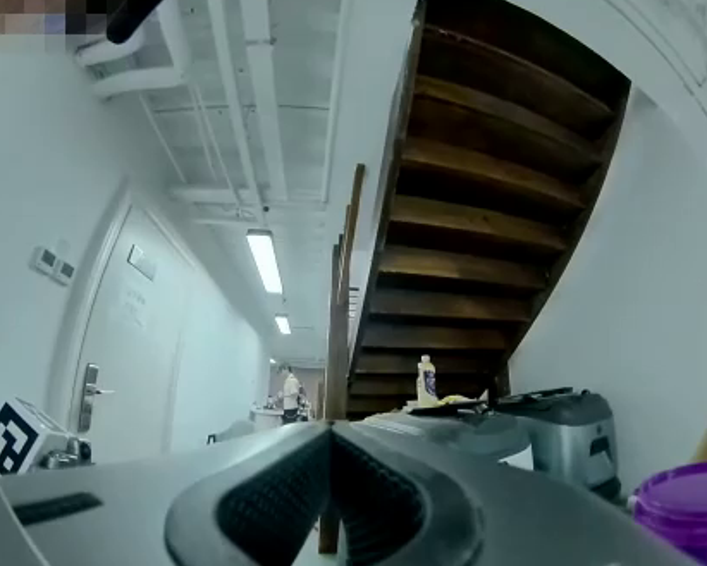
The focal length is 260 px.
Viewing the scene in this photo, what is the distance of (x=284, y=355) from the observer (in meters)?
3.95

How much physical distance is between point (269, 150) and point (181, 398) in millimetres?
2017

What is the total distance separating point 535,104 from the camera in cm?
102.9

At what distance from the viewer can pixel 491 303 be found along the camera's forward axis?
1.67 metres

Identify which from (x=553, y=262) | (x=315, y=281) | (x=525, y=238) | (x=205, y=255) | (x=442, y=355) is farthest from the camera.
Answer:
(x=315, y=281)

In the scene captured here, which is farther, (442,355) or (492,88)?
(442,355)

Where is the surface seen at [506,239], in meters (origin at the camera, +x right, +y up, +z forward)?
(0.847, 0.243, 1.336)

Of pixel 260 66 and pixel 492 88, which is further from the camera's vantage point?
pixel 492 88

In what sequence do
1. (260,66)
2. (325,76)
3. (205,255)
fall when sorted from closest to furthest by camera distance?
(260,66) < (325,76) < (205,255)

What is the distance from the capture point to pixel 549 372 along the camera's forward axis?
59.53 inches

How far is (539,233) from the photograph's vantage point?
136.4cm

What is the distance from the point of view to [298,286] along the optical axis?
3600mm

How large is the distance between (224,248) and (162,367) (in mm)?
1552

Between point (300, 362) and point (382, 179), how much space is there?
340.4cm

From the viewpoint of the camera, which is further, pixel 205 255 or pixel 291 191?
pixel 205 255

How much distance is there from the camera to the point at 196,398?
2.08 metres

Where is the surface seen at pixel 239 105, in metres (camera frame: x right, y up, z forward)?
(-0.523, 0.850, 1.042)

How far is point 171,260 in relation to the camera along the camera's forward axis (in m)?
1.67

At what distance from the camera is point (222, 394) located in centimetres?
275.8

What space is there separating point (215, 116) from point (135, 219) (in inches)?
30.71

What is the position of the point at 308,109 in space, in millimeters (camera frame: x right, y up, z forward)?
(-245, 1011, 1350)

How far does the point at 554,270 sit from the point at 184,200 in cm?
259.0

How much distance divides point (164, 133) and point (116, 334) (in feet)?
4.22
